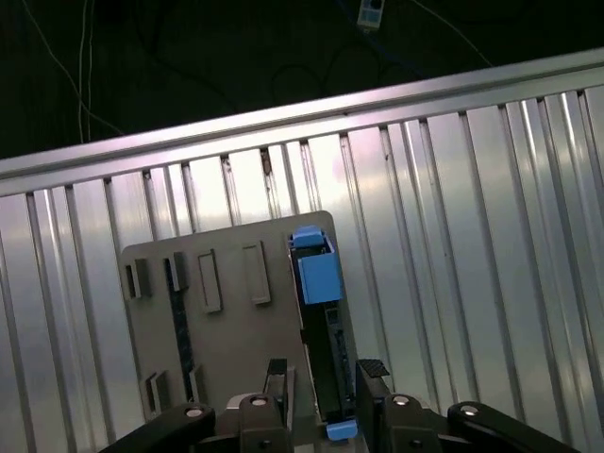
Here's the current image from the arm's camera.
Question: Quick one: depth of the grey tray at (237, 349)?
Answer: The image puts the grey tray at (237, 349) at a depth of 35.5cm.

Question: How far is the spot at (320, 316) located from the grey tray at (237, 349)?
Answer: The real-world distance between the spot at (320, 316) and the grey tray at (237, 349) is approximately 17.4cm.

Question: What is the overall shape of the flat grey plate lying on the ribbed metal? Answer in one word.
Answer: Rectangular

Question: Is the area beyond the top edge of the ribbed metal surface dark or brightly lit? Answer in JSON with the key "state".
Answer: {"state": "dark"}

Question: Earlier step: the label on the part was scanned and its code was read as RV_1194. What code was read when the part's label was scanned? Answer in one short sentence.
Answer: The code read from the label was RV_1194.

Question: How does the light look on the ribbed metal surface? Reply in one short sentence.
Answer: The metal shines with bright glare, strongest near its upper middle.

